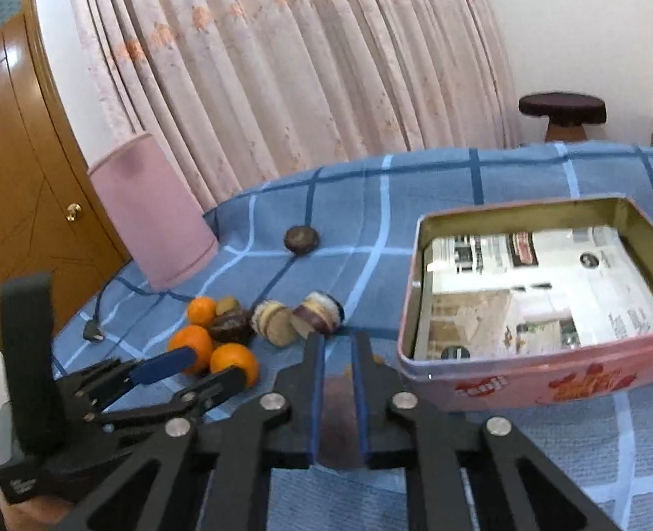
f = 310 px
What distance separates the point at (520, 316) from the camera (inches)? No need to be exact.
approximately 7 in
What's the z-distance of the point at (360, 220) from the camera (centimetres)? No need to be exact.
approximately 35 cm
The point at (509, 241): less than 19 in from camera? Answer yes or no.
yes
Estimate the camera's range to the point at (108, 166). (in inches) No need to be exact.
approximately 13 in
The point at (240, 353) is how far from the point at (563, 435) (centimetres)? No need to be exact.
approximately 22 cm
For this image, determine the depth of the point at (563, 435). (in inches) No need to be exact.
approximately 4 in
